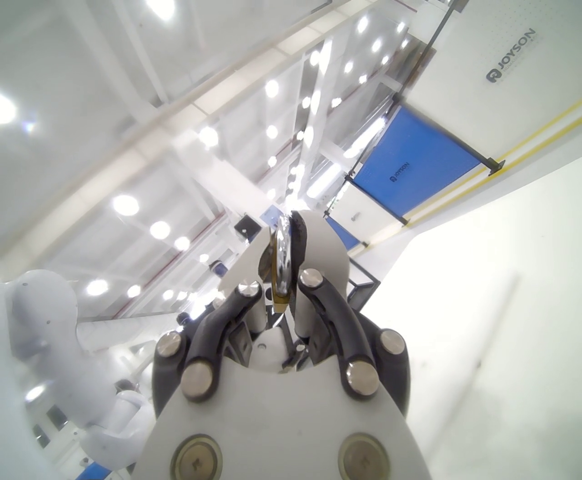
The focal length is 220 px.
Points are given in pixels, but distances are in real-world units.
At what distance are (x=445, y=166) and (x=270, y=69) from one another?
9.510 feet

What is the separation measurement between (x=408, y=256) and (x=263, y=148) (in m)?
5.172

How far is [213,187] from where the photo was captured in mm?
3791

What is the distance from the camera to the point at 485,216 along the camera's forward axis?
0.420 metres

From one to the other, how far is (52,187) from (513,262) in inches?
174.65

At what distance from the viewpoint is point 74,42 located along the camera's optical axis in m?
2.115

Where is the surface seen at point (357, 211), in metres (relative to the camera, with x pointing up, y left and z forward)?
(0.277, -1.107, 3.518)

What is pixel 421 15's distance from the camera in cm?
470.6

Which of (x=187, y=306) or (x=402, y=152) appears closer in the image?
(x=402, y=152)

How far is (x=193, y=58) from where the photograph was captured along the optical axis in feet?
10.294

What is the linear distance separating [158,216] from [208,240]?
1.777 meters

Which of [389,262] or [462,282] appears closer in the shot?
[462,282]

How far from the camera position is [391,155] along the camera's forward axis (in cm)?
247.8

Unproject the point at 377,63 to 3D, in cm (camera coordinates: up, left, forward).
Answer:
(449.9, -243.3, 579.9)

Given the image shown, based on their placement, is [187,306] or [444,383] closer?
[444,383]

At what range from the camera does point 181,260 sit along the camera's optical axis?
18.965 feet

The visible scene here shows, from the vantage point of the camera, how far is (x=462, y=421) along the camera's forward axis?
0.636 ft
